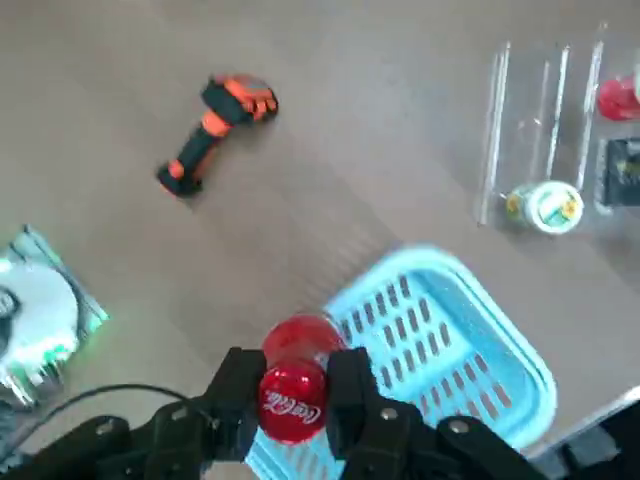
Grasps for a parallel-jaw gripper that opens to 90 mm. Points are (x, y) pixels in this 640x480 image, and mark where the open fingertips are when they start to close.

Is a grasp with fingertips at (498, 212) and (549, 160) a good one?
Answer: No

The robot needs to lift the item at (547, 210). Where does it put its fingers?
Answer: [[539, 240], [549, 173]]

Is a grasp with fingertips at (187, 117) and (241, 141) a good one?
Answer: Yes

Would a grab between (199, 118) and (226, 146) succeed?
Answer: Yes

